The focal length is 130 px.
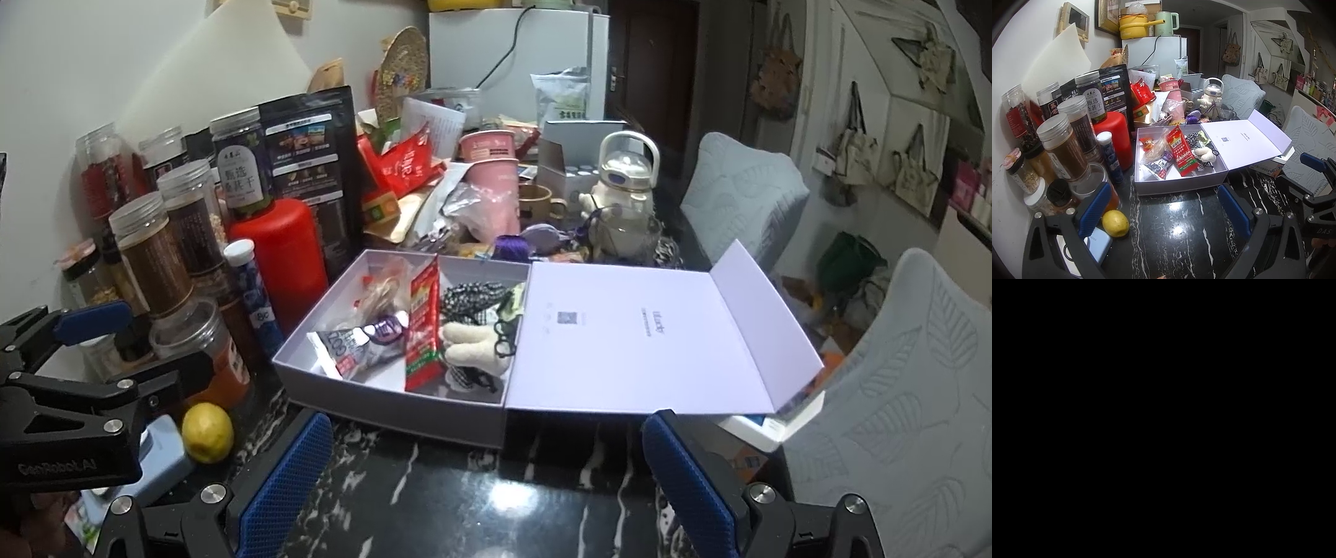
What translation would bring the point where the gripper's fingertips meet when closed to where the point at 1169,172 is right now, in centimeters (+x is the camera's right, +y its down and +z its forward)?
(1.8, 4.1, 23.3)

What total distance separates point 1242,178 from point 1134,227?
12.73 inches

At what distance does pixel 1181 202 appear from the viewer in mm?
293

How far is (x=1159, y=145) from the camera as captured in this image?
0.360m

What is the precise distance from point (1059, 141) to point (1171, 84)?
462mm

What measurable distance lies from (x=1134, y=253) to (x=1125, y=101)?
1.342 feet

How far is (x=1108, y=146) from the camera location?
0.860ft

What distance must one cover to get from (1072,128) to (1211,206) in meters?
0.330

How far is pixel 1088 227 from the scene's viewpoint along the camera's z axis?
0.207ft

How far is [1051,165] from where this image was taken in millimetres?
216

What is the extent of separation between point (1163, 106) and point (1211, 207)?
0.374 m

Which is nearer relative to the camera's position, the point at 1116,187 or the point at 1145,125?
the point at 1116,187

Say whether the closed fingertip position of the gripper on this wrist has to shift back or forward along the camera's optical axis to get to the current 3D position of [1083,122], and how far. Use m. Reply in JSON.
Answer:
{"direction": "forward", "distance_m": 0.072}

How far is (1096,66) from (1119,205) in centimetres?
72.5

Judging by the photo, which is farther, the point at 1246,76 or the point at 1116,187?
the point at 1246,76

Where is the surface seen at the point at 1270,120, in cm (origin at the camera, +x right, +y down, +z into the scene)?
(165.9, -38.6, 152.1)

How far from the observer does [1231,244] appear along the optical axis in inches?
7.64

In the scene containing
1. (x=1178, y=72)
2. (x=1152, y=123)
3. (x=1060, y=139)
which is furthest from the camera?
(x=1178, y=72)

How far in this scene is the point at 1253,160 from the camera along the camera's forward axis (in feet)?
0.968

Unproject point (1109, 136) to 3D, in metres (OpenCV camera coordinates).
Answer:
(-0.110, -0.017, 0.256)

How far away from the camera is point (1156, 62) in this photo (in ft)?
2.945

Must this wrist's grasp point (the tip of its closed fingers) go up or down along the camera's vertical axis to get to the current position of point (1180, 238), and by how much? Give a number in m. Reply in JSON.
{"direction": "down", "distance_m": 0.159}

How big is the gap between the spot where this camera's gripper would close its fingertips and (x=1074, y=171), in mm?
156

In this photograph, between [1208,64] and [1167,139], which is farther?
[1208,64]

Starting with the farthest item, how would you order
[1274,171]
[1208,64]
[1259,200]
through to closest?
[1208,64]
[1274,171]
[1259,200]

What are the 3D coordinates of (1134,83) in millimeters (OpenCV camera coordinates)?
(-133, -290, 567)

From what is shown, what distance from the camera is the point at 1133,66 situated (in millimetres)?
902
